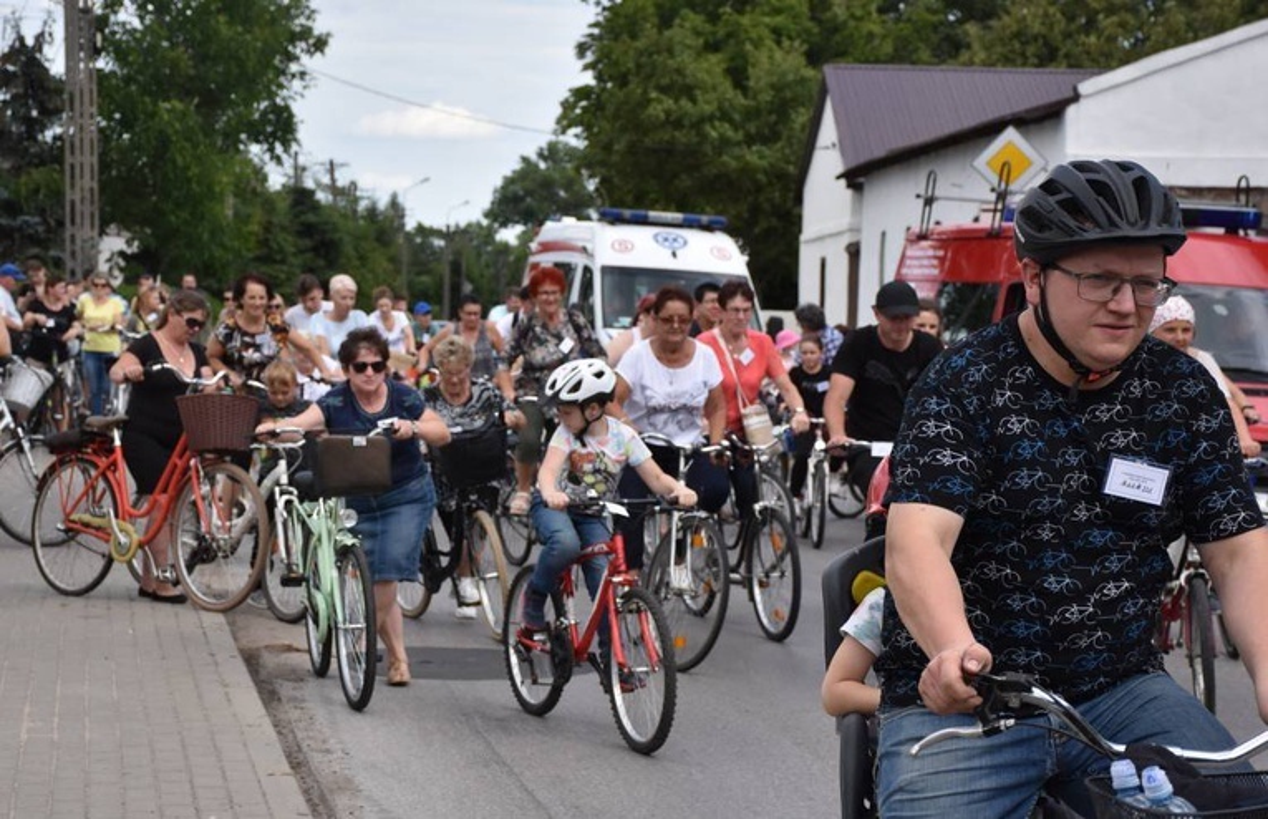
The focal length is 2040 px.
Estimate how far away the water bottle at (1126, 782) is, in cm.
295.7
